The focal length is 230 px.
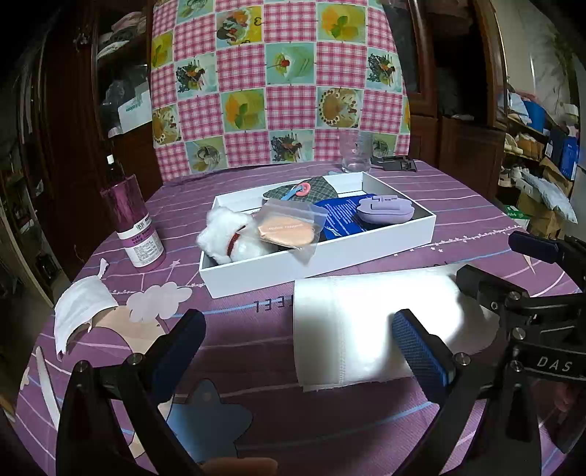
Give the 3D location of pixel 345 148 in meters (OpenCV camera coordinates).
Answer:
(0.109, -0.223, 0.474)

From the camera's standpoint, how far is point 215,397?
13.0 centimetres

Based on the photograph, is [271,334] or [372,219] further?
[372,219]

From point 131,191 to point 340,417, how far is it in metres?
0.319

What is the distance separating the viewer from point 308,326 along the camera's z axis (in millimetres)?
117

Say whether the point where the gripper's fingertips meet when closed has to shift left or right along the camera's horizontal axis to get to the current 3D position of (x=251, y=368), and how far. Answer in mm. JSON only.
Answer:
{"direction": "left", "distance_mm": 36}

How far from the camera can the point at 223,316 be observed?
0.647ft

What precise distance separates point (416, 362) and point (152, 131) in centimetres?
78.4

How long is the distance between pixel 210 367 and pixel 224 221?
0.137 meters

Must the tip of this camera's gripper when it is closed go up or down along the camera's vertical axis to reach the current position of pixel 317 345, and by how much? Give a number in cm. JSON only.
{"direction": "down", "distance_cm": 1.9}

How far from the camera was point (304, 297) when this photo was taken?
12.9cm

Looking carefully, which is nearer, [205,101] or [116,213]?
[116,213]

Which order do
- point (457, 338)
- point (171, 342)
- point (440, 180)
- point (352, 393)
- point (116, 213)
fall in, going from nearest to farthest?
point (171, 342)
point (457, 338)
point (352, 393)
point (116, 213)
point (440, 180)

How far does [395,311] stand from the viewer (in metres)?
0.117

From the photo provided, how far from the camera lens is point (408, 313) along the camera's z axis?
0.101 meters

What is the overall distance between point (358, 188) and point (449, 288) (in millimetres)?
312

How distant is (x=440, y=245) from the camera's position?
0.820 feet

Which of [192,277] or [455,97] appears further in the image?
[455,97]

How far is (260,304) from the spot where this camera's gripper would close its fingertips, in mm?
87

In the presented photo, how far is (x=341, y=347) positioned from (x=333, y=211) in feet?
0.635

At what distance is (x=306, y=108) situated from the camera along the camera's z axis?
0.501 meters

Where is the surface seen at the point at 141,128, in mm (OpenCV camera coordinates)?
(-494, -372, 510)

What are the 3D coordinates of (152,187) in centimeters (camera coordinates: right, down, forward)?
(-49.7, -20.0, 63.3)

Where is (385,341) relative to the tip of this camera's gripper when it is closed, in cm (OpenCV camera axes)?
(4.9, 1.9, -2.0)

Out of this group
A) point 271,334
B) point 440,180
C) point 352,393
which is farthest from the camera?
point 440,180

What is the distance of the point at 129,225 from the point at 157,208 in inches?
11.10

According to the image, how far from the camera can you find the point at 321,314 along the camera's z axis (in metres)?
0.120
